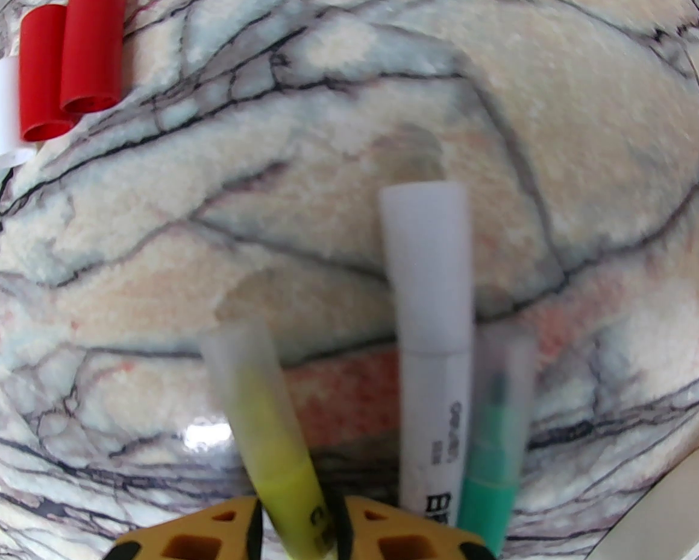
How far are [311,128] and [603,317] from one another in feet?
0.267

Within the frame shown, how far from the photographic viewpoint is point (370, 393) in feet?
0.294

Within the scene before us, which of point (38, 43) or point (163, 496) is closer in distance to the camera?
point (38, 43)

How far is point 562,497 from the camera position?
93mm

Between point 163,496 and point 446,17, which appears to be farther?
point 163,496

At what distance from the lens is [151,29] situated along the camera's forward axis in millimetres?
77

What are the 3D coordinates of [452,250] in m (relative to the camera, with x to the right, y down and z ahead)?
(0.019, -0.006, 0.074)

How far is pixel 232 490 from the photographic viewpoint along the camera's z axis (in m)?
0.097

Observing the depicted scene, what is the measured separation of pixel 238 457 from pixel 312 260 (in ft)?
0.179

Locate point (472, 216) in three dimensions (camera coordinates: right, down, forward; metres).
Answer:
(0.026, -0.013, 0.082)

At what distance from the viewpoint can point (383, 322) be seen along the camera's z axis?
8.7 centimetres

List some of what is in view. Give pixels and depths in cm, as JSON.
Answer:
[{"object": "white marker", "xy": [435, 402], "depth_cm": 7.8}, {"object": "yellow marker", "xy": [275, 427], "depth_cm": 8.3}]

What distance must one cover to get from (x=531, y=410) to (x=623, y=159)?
0.065 m

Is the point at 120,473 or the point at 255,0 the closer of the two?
the point at 255,0

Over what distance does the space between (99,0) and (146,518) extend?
15.1cm

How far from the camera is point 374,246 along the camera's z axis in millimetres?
84

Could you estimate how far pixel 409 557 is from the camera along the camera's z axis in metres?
0.071

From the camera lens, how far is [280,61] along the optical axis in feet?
0.255
